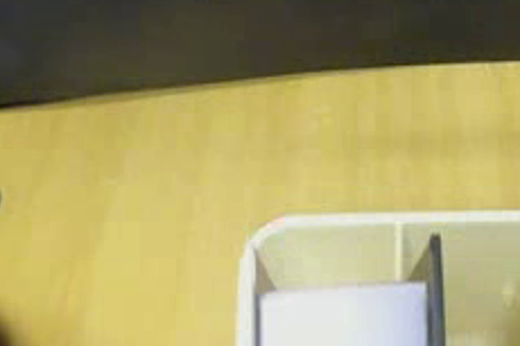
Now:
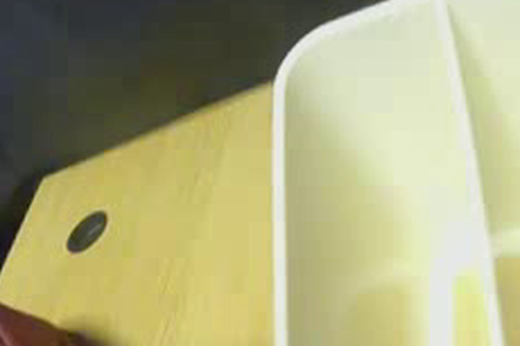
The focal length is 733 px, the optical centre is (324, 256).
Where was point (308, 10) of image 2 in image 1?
[240, 56]
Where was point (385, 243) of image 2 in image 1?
hidden
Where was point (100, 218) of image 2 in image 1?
out of view
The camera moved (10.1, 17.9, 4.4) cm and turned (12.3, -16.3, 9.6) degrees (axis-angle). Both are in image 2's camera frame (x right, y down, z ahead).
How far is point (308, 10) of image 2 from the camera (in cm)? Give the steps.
Match in image 1: (240, 56)
Lens distortion: too large to triangulate
Estimated depth ~ 60.3 cm
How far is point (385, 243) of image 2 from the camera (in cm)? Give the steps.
Match in image 1: hidden, so can't triangulate
Estimated depth ~ 42.1 cm
